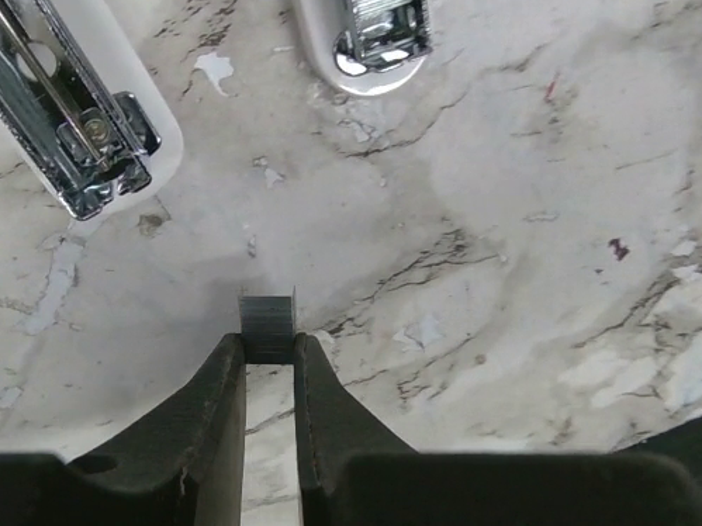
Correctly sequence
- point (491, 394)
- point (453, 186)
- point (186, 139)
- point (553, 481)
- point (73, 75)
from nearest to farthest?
point (553, 481) → point (73, 75) → point (186, 139) → point (453, 186) → point (491, 394)

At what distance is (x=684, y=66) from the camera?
16.9 centimetres

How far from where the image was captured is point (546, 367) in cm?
20.5

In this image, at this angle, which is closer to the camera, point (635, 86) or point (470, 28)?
point (470, 28)

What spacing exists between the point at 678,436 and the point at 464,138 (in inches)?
6.69

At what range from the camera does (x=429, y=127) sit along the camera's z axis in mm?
151

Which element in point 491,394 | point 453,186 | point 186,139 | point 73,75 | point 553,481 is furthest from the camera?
point 491,394

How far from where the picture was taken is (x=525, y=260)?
0.181 m

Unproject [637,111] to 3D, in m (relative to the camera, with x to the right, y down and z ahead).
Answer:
(0.077, -0.041, 0.170)

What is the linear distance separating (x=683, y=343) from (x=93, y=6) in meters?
0.214

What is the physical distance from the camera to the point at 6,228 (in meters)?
0.126

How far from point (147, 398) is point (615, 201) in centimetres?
14.3

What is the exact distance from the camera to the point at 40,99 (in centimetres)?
9.2

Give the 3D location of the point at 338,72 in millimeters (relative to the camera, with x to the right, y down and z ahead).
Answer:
(-3, -40, 128)

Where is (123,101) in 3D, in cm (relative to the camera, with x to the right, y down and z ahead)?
(-4.4, -3.1, 11.4)

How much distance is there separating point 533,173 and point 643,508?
0.143 m

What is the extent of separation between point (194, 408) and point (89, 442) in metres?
0.083

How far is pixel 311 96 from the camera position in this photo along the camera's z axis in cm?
13.7

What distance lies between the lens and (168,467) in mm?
69

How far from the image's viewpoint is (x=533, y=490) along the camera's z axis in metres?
0.033

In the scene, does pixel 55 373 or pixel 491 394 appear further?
pixel 491 394

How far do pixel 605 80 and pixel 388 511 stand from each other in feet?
0.513

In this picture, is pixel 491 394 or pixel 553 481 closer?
pixel 553 481
